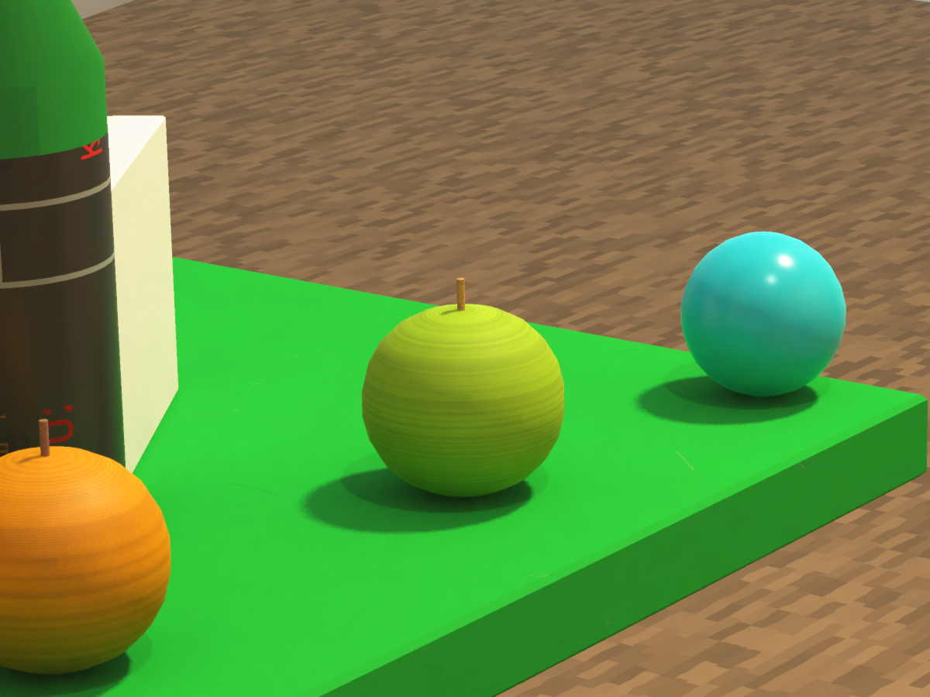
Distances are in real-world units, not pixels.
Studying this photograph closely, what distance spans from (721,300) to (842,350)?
2.819 meters

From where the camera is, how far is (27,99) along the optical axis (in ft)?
3.404

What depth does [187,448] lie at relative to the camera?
118.6 cm

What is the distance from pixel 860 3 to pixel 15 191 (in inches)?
197.76

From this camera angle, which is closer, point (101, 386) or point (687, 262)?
point (101, 386)

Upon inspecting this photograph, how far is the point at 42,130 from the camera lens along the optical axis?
1042 mm

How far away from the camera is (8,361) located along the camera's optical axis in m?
1.057

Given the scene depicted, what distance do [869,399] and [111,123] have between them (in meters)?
0.276

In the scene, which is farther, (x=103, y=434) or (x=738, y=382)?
(x=738, y=382)

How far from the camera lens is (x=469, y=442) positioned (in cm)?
110.1

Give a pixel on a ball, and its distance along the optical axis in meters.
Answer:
(762,314), 1.196 meters

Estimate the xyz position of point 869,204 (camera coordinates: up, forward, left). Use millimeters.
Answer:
(189, 4646, -529)

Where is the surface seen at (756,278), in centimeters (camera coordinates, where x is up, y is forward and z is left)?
(2.4, 119.9, -9.8)

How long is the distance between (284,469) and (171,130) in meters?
4.030

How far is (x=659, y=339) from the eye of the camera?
405.9 cm

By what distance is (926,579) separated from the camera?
3.277m

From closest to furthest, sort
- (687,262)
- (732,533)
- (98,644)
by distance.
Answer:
1. (98,644)
2. (732,533)
3. (687,262)

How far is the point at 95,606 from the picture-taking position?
96.4 cm
